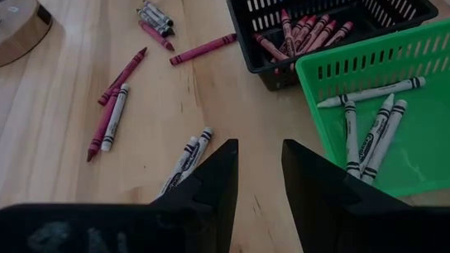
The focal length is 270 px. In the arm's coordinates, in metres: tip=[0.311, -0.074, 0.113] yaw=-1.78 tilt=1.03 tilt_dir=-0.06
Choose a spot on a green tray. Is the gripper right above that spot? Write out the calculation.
Green tray: pixel (445, 150)
Where the gripper would land: (289, 225)
Offset right in the picture ≈ 0.122 m
Offset up in the picture ≈ 0.045 m
Picture right, in the arm's axes = (cos(yaw), sin(yaw)) = (cos(-1.78), sin(-1.78)) = (-0.208, -0.978)
Picture up, in the arm's axes = (-sin(yaw), cos(yaw)) = (0.978, -0.208)
Move = offset right × picture right + offset up × picture up = 0.122 × (-0.208, -0.978) + 0.045 × (0.978, -0.208) = (0.019, -0.129) m
New position = tip + move = (0.311, -0.074) + (0.019, -0.129) = (0.330, -0.203) m
Distance to move = √(0.019² + (-0.129)²) = 0.130 m
Lined up (within 0.02 m)? 0.130 ≥ 0.02, so no
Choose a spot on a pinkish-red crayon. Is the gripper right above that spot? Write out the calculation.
Pinkish-red crayon: pixel (108, 109)
Where the gripper would land: (289, 225)
Offset right in the picture ≈ -0.185 m
Offset up in the picture ≈ 0.130 m
Picture right, in the arm's axes = (cos(yaw), sin(yaw)) = (cos(-1.78), sin(-1.78)) = (-0.208, -0.978)
Picture up, in the arm's axes = (-sin(yaw), cos(yaw)) = (0.978, -0.208)
Move = offset right × picture right + offset up × picture up = -0.185 × (-0.208, -0.978) + 0.130 × (0.978, -0.208) = (0.166, 0.154) m
New position = tip + move = (0.311, -0.074) + (0.166, 0.154) = (0.477, 0.080) m
Distance to move = √(0.166² + 0.154²) = 0.226 m
Lined up (within 0.02 m)? 0.226 ≥ 0.02, so no
